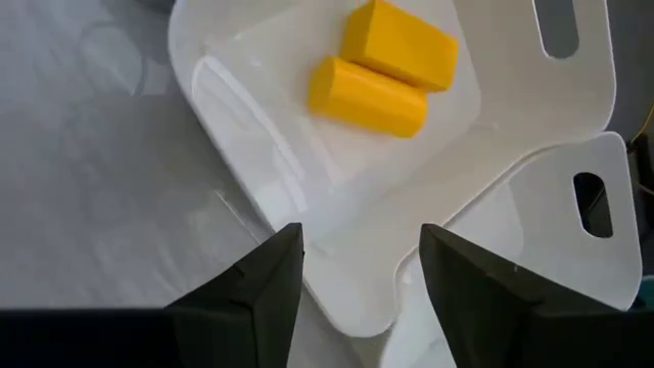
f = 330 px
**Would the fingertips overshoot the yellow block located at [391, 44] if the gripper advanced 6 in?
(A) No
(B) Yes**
(B) Yes

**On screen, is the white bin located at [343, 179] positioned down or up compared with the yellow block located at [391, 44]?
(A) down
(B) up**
(A) down

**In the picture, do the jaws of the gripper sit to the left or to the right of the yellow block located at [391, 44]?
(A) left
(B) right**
(A) left

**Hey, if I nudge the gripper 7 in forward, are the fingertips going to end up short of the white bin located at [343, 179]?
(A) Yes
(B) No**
(B) No

